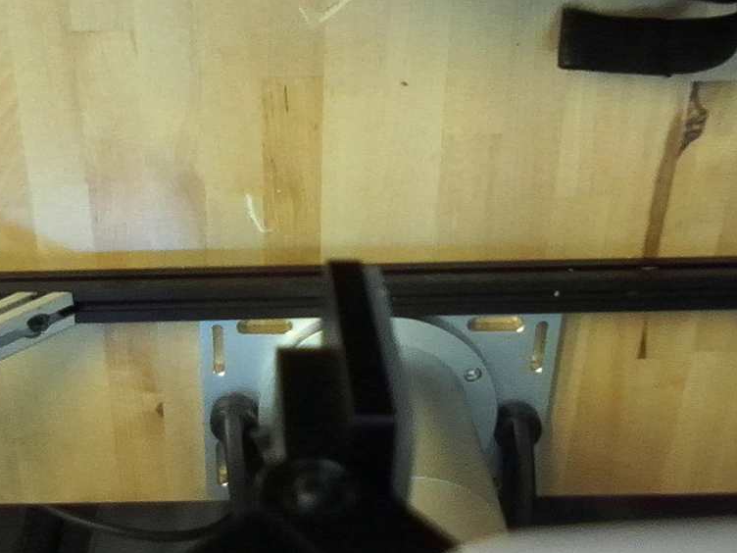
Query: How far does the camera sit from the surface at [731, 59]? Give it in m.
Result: about 0.492 m
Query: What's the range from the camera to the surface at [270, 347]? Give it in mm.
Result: about 535 mm
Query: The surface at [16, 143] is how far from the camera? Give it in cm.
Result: about 47.6 cm
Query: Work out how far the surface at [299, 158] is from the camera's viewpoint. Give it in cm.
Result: about 49.4 cm
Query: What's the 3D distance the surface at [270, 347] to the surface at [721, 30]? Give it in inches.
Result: about 10.1 in
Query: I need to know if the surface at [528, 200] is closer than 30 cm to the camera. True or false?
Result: false
